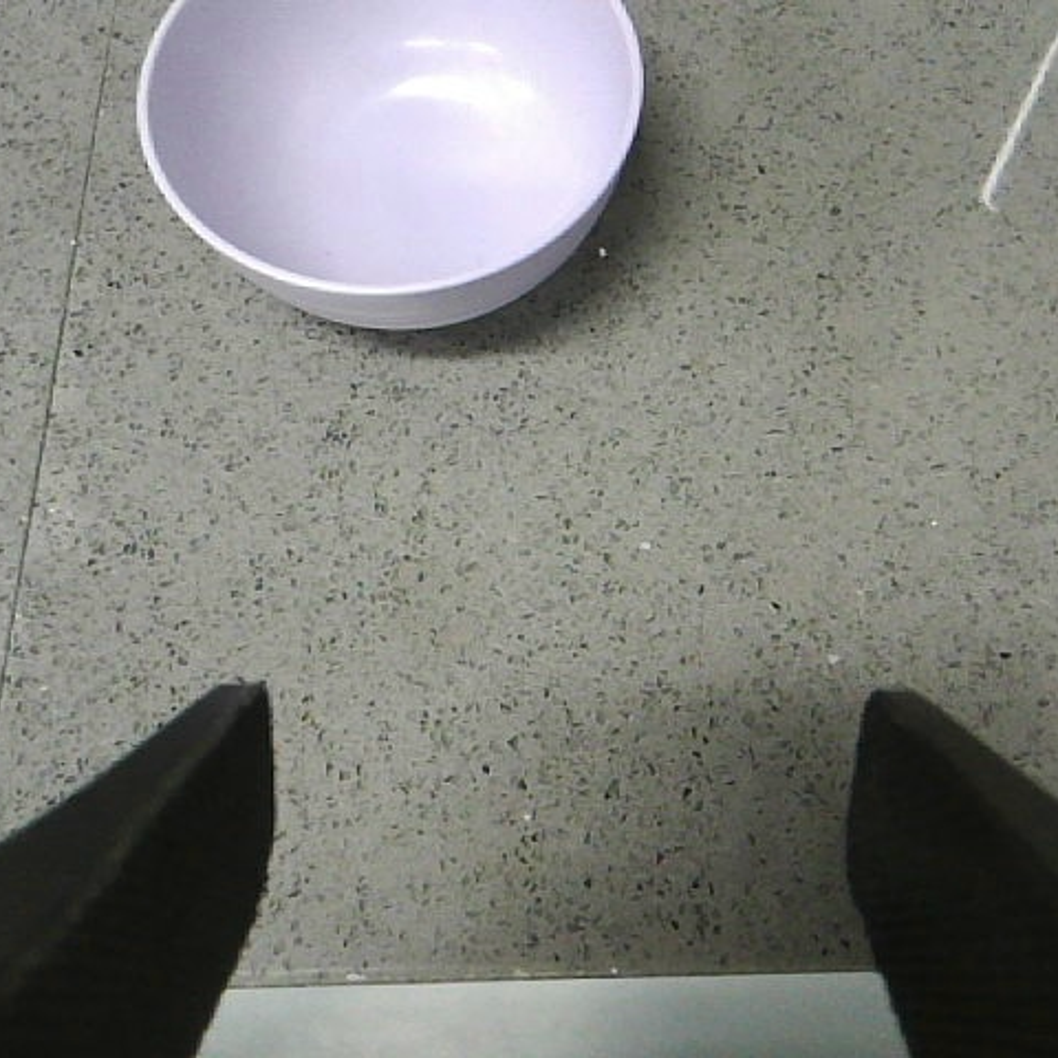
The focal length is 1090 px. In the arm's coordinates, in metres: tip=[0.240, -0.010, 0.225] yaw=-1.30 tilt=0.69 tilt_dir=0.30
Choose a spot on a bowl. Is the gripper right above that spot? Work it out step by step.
Bowl: pixel (400, 164)
Going straight down, the gripper lands at: (575, 818)
Offset right in the picture ≈ -0.057 m
Offset up in the picture ≈ 0.195 m
Picture right, in the arm's axes = (cos(yaw), sin(yaw)) = (cos(-1.30), sin(-1.30)) = (0.267, -0.964)
Picture up, in the arm's axes = (-sin(yaw), cos(yaw)) = (0.964, 0.267)
Move = offset right × picture right + offset up × picture up = -0.057 × (0.267, -0.964) + 0.195 × (0.964, 0.267) = (0.173, 0.107) m
New position = tip + move = (0.240, -0.010) + (0.173, 0.107) = (0.413, 0.097) m
Distance to move = √(0.173² + 0.107²) = 0.203 m
Lined up (within 0.02 m)? 0.203 ≥ 0.02, so no
